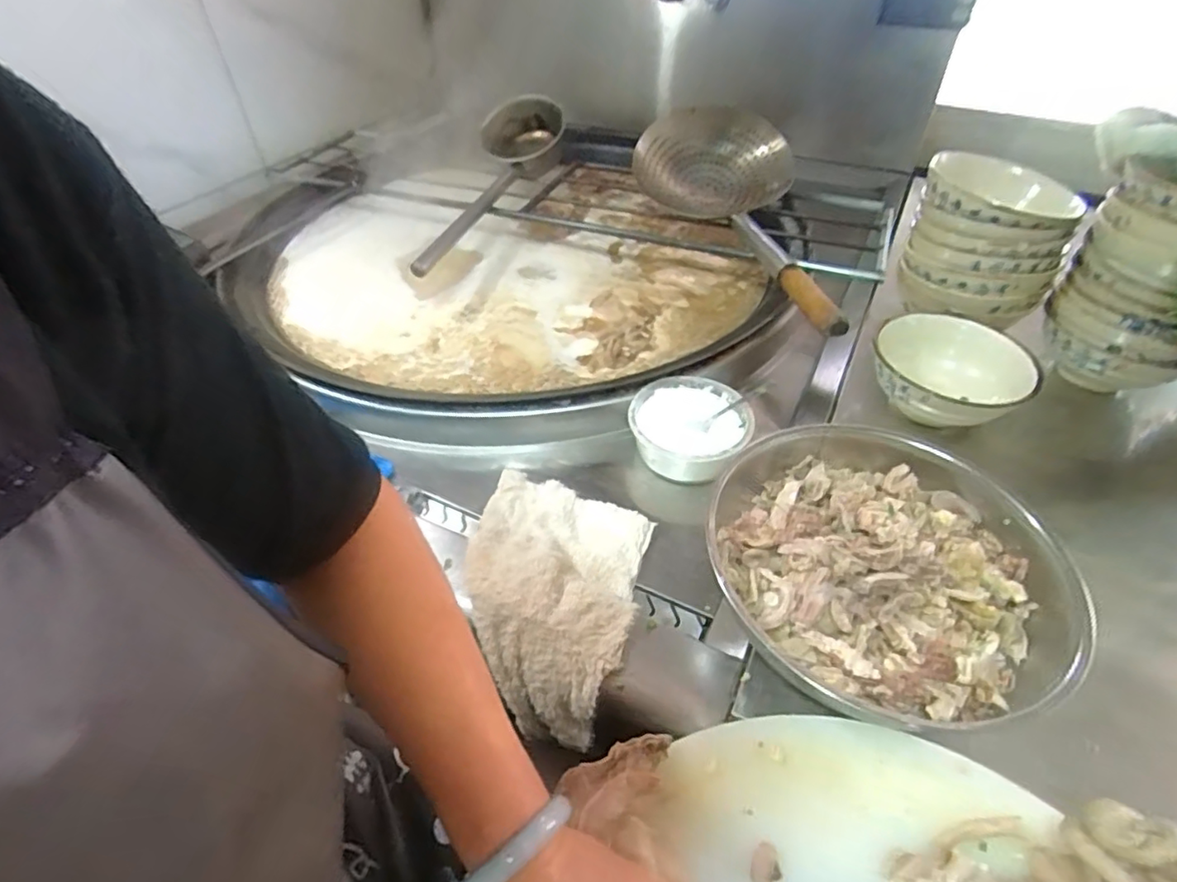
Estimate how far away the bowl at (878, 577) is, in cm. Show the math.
Edges: (716, 581), (1084, 581)
Real size ≈ 29.6 cm
Size in the image = 1084 − 716 = 368 px
Focal length ≈ 590 px
Depth = focal length × real size ÷ size in the image = 590 × 29.6 ÷ 368 = 47.5 cm
